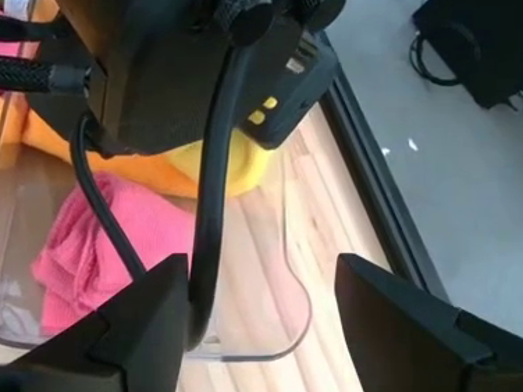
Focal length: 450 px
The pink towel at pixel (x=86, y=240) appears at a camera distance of 261 mm.
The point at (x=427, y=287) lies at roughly 421 mm from the camera.
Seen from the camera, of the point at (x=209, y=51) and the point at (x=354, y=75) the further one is the point at (x=354, y=75).
